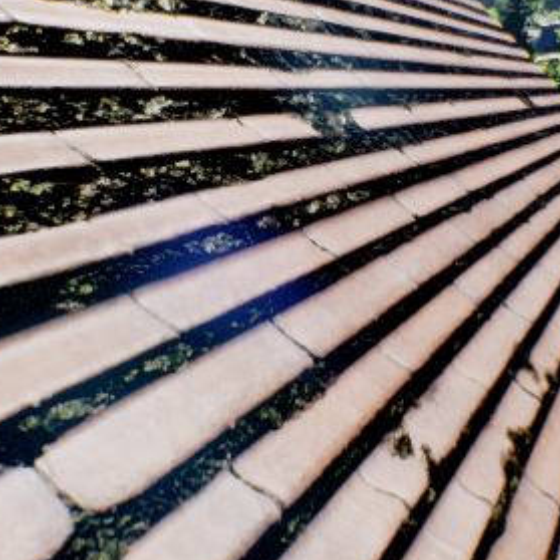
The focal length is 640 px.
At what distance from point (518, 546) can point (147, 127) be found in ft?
4.81

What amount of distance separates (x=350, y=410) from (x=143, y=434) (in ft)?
1.93

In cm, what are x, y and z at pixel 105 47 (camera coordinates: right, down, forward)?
(-46, -61, 160)

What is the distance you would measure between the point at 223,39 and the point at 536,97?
4.33 m

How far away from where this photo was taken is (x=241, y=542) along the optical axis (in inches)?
48.4

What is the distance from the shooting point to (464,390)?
204cm

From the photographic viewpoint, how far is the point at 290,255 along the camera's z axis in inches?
68.3

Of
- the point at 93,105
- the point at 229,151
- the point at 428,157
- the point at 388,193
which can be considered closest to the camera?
the point at 93,105

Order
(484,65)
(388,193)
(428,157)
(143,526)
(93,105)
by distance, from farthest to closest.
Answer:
(484,65)
(428,157)
(388,193)
(93,105)
(143,526)

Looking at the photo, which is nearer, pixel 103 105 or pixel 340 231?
pixel 103 105

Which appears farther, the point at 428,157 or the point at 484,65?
the point at 484,65

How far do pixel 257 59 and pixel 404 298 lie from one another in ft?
3.13

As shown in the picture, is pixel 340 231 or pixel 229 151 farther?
pixel 340 231

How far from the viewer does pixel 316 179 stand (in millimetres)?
2031

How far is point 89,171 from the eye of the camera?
53.9 inches

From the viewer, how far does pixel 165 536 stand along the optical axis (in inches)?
44.5

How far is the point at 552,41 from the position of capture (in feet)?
234

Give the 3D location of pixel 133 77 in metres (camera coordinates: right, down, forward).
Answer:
(-0.38, -0.53, 1.62)

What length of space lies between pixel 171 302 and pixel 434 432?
86 cm

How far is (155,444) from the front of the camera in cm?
119

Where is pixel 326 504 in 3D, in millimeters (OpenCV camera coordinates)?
(96, 445, 1414)

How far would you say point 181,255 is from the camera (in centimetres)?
145

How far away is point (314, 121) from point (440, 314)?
0.79 m
